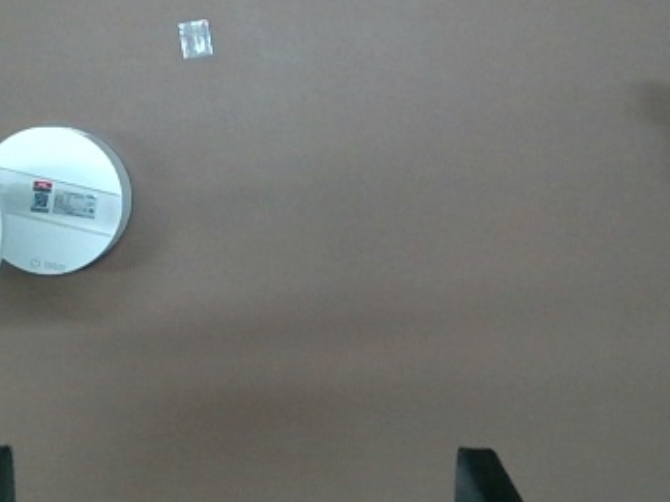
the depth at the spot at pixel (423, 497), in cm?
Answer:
about 66.4 centimeters
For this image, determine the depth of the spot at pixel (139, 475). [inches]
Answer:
about 25.3 inches
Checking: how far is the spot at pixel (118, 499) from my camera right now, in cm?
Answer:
about 64.5 centimeters
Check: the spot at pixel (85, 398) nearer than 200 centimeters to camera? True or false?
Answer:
true
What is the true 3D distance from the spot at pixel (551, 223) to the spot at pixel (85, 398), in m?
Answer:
about 0.418 meters
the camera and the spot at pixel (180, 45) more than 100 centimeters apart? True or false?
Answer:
false
